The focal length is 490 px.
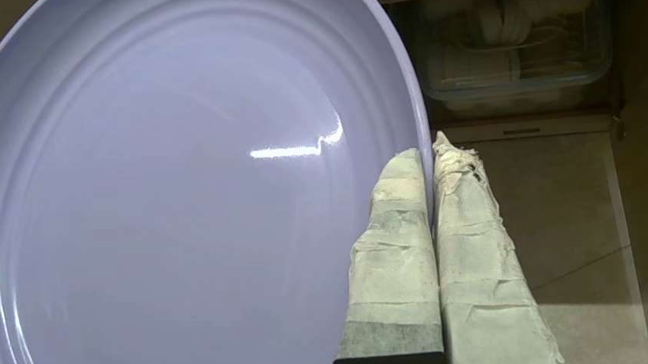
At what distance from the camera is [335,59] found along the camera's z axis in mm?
161

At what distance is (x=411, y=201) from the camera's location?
0.346 feet

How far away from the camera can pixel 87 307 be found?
0.188m

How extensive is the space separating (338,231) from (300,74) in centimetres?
5.6

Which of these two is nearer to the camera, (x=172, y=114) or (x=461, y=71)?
(x=172, y=114)

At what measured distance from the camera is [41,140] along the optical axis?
0.681 feet

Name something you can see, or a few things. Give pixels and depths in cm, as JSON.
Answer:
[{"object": "lavender dish", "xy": [149, 201], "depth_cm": 18.9}, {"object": "tiled floor", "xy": [586, 278], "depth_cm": 93.6}]

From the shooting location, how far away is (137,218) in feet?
0.621

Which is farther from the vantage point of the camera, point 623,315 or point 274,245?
point 623,315

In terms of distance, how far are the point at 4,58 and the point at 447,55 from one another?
2.401 ft

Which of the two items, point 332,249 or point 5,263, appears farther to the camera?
point 5,263

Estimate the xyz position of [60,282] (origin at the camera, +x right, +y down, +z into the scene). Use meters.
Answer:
(-0.096, 0.037, 0.193)

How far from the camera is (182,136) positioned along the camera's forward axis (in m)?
0.188

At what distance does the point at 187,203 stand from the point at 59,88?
73 millimetres

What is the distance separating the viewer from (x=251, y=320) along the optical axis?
6.50 inches

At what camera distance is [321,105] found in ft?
0.543

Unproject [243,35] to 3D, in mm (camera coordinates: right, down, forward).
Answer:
(-28, -52, 181)

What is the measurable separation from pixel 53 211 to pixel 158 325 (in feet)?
0.212
